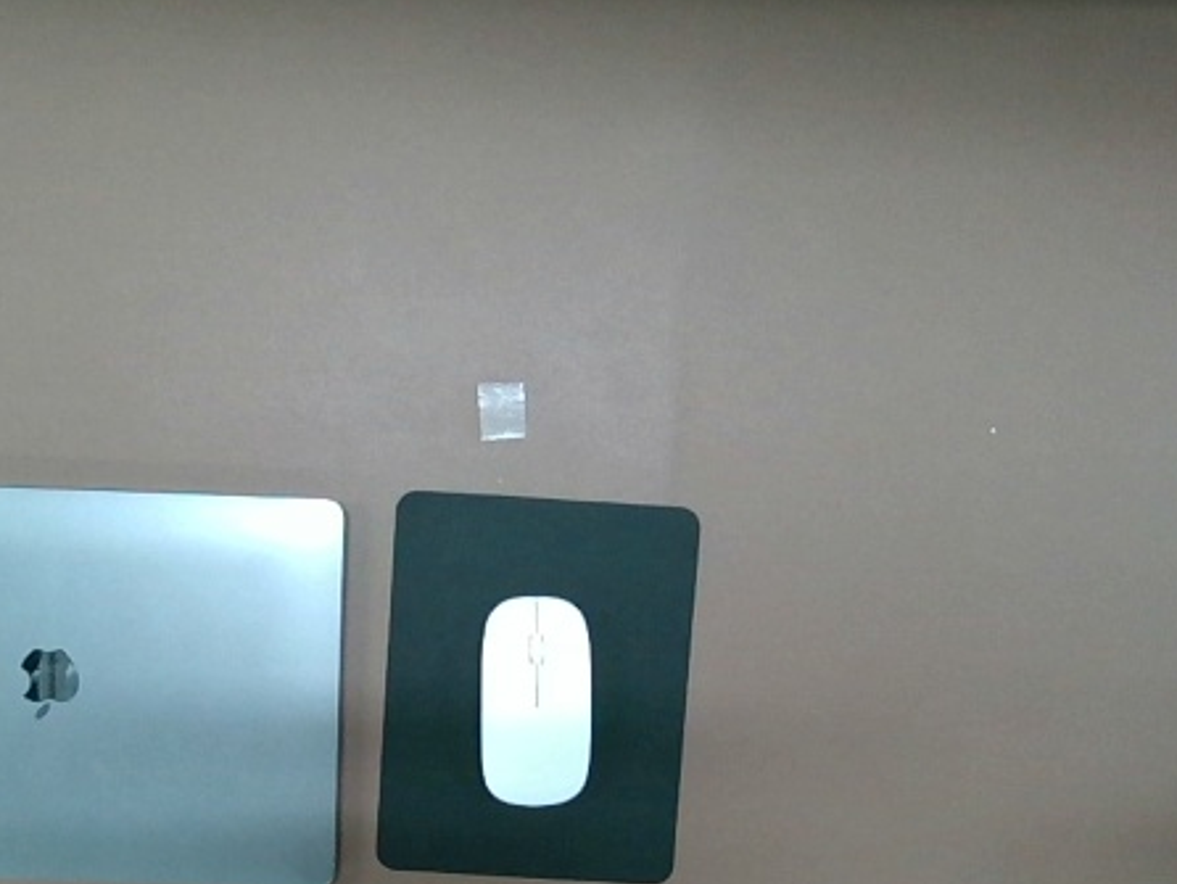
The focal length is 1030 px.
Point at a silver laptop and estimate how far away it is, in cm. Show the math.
Position in the image: (75, 684)
Opposite edges: (47, 877), (60, 492)
Size in the image = √((60 - 47)² + (877 - 492)²) = 385 px
Real size ≈ 20.5 cm
Depth = focal length × real size / size in the image = 1030 × 20.5 / 385 = 54.8 cm
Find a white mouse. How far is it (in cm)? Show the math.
Position in the image: (534, 724)
Opposite edges: (535, 597), (535, 806)
Size in the image = 806 - 597 = 209 px
Real size ≈ 11.2 cm
Depth = focal length × real size / size in the image = 1030 × 11.2 / 209 = 55.2 cm
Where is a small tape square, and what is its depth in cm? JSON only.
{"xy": [497, 394], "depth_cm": 54.0}
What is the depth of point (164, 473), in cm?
54.1
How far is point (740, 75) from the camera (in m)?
0.531
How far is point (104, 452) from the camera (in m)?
0.540
